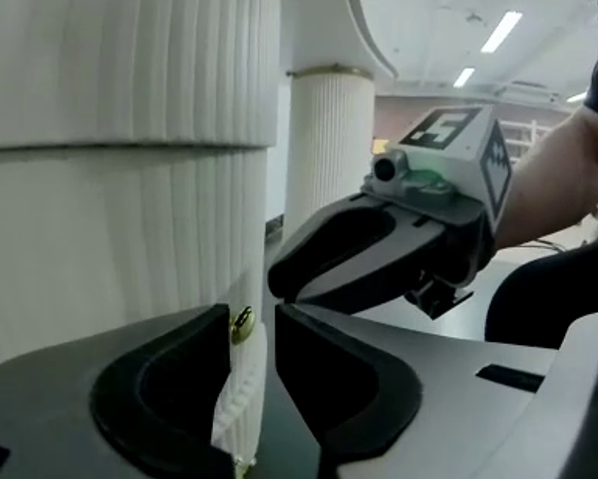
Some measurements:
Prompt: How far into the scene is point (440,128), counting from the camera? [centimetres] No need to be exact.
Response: roughly 16cm

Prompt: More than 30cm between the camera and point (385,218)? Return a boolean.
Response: false

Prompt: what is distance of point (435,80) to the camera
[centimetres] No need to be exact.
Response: roughly 461cm

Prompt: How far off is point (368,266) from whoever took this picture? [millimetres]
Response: roughly 131mm

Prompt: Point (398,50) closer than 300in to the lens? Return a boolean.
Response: true

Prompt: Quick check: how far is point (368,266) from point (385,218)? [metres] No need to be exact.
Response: roughly 0.06m

